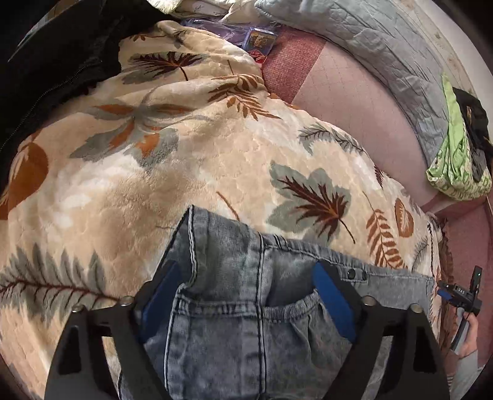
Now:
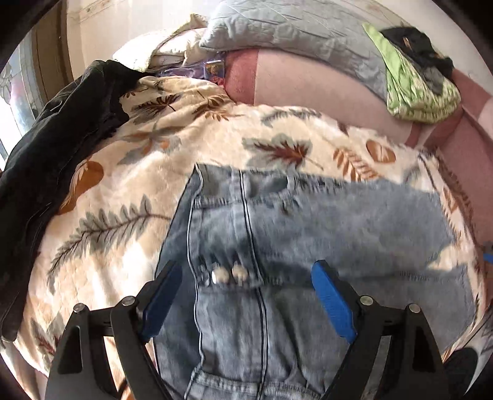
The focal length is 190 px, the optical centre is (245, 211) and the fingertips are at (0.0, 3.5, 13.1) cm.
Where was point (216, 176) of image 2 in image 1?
[223, 242]
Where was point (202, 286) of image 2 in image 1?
out of view
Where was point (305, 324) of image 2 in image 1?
out of view
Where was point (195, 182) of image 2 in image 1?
[183, 246]
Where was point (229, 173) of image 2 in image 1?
[245, 243]
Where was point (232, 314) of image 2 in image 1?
out of view
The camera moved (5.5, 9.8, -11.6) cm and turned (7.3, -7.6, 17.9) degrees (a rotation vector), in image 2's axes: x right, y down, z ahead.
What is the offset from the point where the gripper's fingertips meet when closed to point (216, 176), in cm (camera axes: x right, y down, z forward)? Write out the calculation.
Match in image 1: (223, 242)
Lens distortion: small
Corrected for the turn = (223, 242) rotated by (-7.3, 7.6, -17.9) degrees = (262, 269)
Parallax in y = 269 - 176 = 93 px
Pixels from centre = 269 - 211 = 58 px
Depth = (focal length · move down - pixels from centre · move ahead) / parallax = (190 · 9.8 - 58 · (-11.6)) / 93 = (1862 - (-672.8)) / 93 = 2534.8 / 93 = 27.3 cm
Right of the camera ≈ -4.2 cm
Down from the camera ≈ -5.2 cm
Offset = (right, down, depth) - fingertips = (-4.2, -5.2, 27.3) - (0.0, 3.5, 13.1) = (-4.2, -8.7, 14.2) cm
Is that point where the fingertips would close? no
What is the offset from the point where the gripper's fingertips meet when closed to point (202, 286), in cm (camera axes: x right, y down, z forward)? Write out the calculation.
Match in image 1: out of view, so can't triangulate
Depth ≈ 16.3 cm
Right of the camera ≈ -4.0 cm
Down from the camera ≈ 6.9 cm
Offset = (right, down, depth) - fingertips = (-4.0, 6.9, 16.3) - (0.0, 3.5, 13.1) = (-4.0, 3.4, 3.2) cm
Is that point where the fingertips would close? no
